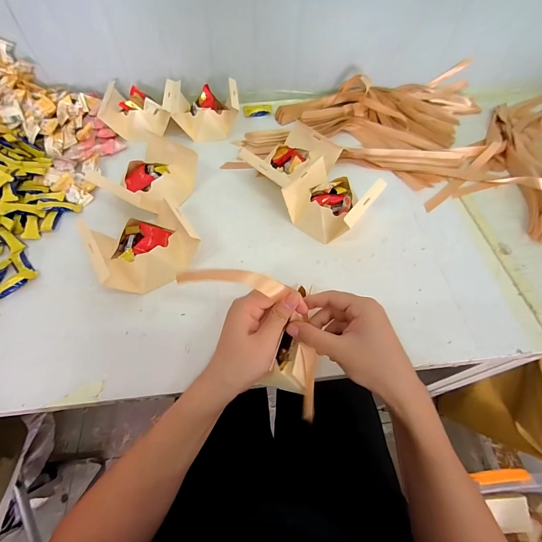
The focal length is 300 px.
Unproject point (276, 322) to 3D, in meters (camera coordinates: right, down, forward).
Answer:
(0.006, 0.056, 0.326)

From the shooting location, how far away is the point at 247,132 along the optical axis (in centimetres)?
70.2

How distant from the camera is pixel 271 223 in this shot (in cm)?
55.1

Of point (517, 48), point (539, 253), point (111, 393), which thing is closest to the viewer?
point (111, 393)

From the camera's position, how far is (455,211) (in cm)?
57.2

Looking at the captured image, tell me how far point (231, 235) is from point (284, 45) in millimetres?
483

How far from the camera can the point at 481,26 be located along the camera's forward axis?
2.241 feet

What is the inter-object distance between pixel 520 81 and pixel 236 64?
73.8 cm

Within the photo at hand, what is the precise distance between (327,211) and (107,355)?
398 millimetres

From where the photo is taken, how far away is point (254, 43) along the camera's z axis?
674 mm

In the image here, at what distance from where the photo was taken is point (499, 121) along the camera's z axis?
72.8cm

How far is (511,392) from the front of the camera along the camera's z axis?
76.4cm

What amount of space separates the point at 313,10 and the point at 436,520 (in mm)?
882

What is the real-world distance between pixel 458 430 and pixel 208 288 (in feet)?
3.887

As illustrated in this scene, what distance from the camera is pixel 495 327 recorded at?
454 millimetres

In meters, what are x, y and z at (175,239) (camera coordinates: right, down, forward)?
(-0.153, -0.051, 0.480)

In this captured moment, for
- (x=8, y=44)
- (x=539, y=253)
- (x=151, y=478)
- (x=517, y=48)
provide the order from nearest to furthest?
(x=151, y=478)
(x=539, y=253)
(x=8, y=44)
(x=517, y=48)

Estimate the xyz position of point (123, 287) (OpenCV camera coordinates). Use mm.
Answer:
(-226, 26, 457)

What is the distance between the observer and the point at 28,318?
433mm

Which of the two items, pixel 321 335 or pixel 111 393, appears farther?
pixel 111 393

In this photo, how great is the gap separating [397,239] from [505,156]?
36.0 centimetres

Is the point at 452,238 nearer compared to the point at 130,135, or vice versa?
the point at 452,238

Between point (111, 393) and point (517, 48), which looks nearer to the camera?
point (111, 393)
